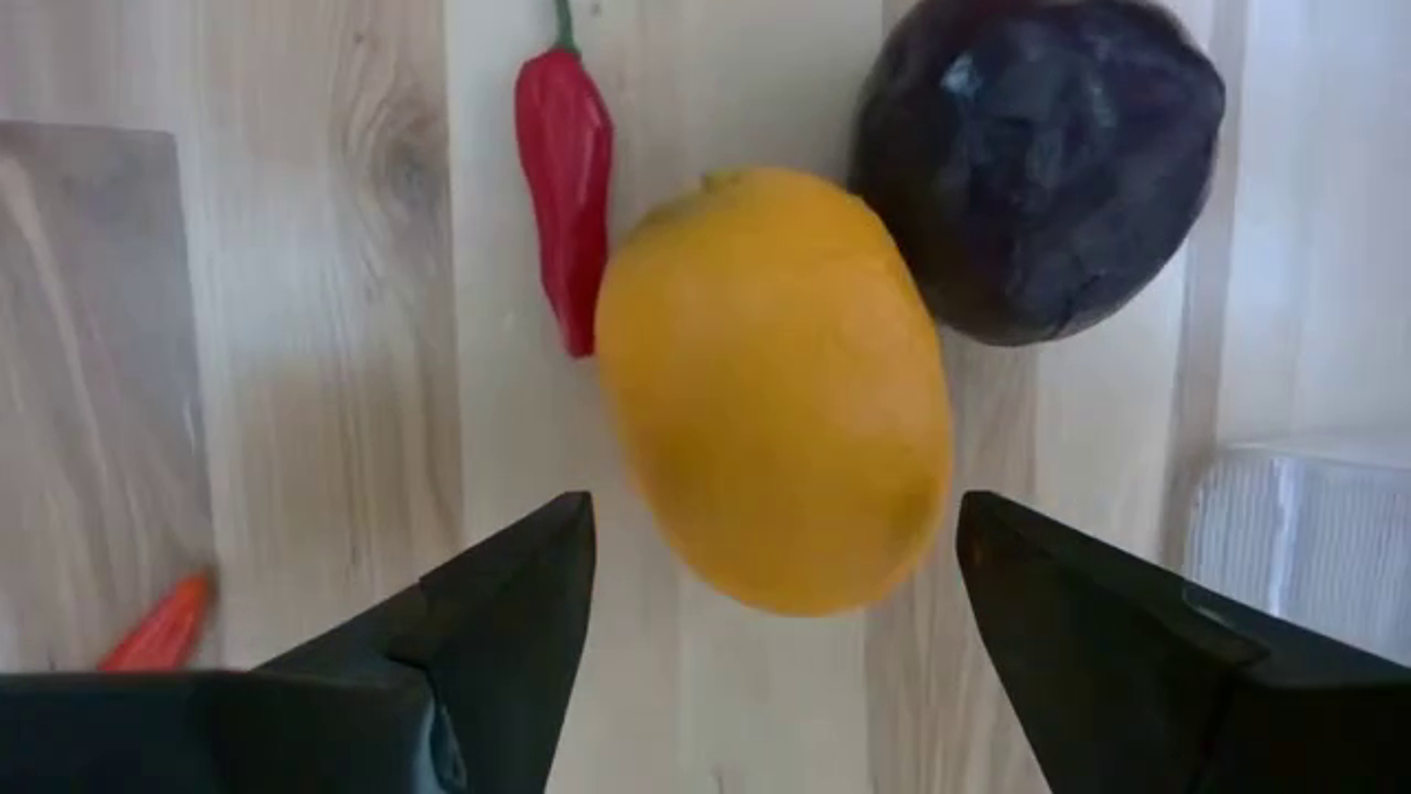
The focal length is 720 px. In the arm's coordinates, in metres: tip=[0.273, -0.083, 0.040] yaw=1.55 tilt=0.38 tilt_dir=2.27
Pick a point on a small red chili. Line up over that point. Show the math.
Small red chili: at (561, 111)
Going straight down, the gripper lands at: (778, 529)
Offset right in the image: about -0.028 m
Offset up in the image: about 0.069 m
Image right, in the arm's axes = (cos(yaw), sin(yaw)) = (cos(1.55), sin(1.55)) = (0.021, 1.000)
Image up, in the arm's axes = (-sin(yaw), cos(yaw)) = (-1.000, 0.021)
Move = offset right * image right + offset up * image up = -0.028 * (0.021, 1.000) + 0.069 * (-1.000, 0.021) = (-0.070, -0.027) m
Goal = tip + move = (0.273, -0.083) + (-0.070, -0.027) = (0.203, -0.110) m
Length of the move = sqrt((-0.070)^2 + (-0.027)^2) = 0.075 m
Lined up already (within 0.02 m)? 0.075 >= 0.02, so no
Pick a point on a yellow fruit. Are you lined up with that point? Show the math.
Yellow fruit: at (772, 349)
Going straight down, the gripper lands at: (778, 529)
Offset right in the image: about -0.003 m
Offset up in the image: about 0.028 m
Image right, in the arm's axes = (cos(yaw), sin(yaw)) = (cos(1.55), sin(1.55)) = (0.021, 1.000)
Image up, in the arm's axes = (-sin(yaw), cos(yaw)) = (-1.000, 0.021)
Move = offset right * image right + offset up * image up = -0.003 * (0.021, 1.000) + 0.028 * (-1.000, 0.021) = (-0.028, -0.002) m
Goal = tip + move = (0.273, -0.083) + (-0.028, -0.002) = (0.245, -0.085) m
Length of the move = sqrt((-0.028)^2 + (-0.002)^2) = 0.028 m
Lined up (within 0.02 m)? 0.028 >= 0.02, so no
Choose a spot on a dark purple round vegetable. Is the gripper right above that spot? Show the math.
Dark purple round vegetable: at (1041, 117)
Going straight down, the gripper lands at: (778, 529)
Offset right in the image: about 0.040 m
Offset up in the image: about 0.062 m
Image right, in the arm's axes = (cos(yaw), sin(yaw)) = (cos(1.55), sin(1.55)) = (0.021, 1.000)
Image up, in the arm's axes = (-sin(yaw), cos(yaw)) = (-1.000, 0.021)
Move = offset right * image right + offset up * image up = 0.040 * (0.021, 1.000) + 0.062 * (-1.000, 0.021) = (-0.061, 0.041) m
Goal = tip + move = (0.273, -0.083) + (-0.061, 0.041) = (0.212, -0.042) m
Length of the move = sqrt((-0.061)^2 + 0.041^2) = 0.073 m
Lined up (within 0.02 m)? 0.073 >= 0.02, so no
